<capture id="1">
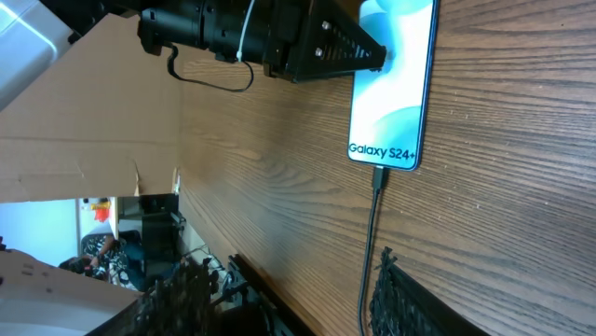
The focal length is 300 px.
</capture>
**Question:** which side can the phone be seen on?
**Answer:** right

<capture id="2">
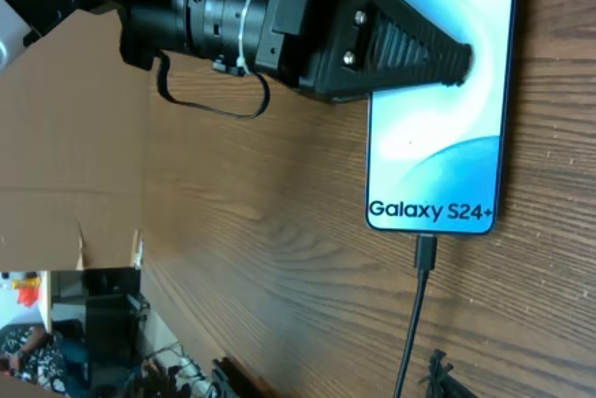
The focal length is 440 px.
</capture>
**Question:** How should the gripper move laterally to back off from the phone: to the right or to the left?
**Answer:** left

